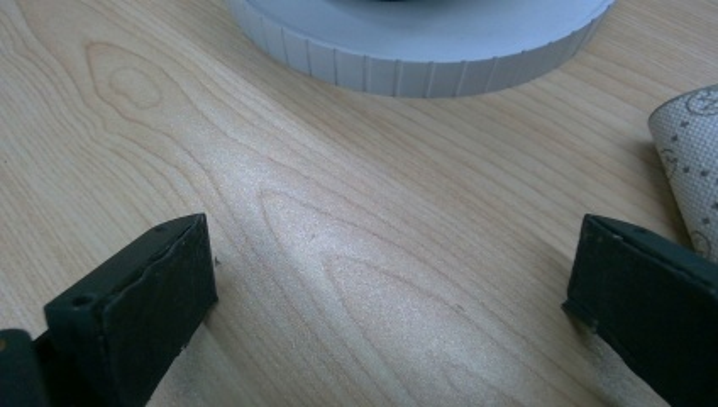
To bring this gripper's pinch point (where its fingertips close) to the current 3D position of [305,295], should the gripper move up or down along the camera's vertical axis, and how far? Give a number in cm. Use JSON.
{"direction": "down", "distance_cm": 1.7}

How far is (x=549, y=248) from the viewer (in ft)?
0.327

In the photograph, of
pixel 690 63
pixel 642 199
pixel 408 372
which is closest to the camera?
pixel 408 372

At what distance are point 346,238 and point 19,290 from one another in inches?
3.39

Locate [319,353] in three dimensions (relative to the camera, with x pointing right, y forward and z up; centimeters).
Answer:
(-0.9, 8.8, -3.6)

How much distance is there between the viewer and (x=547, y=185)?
10.8 centimetres

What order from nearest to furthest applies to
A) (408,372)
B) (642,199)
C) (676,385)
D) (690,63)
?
(676,385)
(408,372)
(642,199)
(690,63)

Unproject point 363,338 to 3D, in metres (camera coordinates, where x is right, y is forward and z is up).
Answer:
(0.001, 0.089, -0.033)

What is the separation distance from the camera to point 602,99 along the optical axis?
0.406 feet

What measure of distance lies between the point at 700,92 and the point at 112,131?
0.564 feet

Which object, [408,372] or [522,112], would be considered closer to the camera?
[408,372]

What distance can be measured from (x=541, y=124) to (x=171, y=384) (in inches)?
5.01

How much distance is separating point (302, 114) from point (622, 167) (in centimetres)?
10.1

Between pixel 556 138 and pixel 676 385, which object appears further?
pixel 556 138

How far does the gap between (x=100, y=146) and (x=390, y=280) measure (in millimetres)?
100

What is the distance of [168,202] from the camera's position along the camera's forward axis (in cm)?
10.7

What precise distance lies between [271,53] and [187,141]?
0.146 ft

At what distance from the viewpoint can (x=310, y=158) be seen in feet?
0.372

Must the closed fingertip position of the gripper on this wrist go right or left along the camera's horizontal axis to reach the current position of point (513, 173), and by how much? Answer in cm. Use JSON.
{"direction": "right", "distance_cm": 3.8}

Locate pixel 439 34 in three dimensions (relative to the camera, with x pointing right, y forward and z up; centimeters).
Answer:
(2.6, 11.9, 5.5)

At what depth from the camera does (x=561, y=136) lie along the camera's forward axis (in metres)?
0.117

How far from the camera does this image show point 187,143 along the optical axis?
0.381ft

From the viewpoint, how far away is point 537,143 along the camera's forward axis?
115 millimetres

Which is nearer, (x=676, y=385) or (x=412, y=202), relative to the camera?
(x=676, y=385)

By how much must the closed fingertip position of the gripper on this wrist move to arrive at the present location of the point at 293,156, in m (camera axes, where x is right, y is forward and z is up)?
(-0.029, 0.001, 0.021)

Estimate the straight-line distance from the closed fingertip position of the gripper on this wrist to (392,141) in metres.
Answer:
0.026

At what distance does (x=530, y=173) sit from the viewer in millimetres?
110
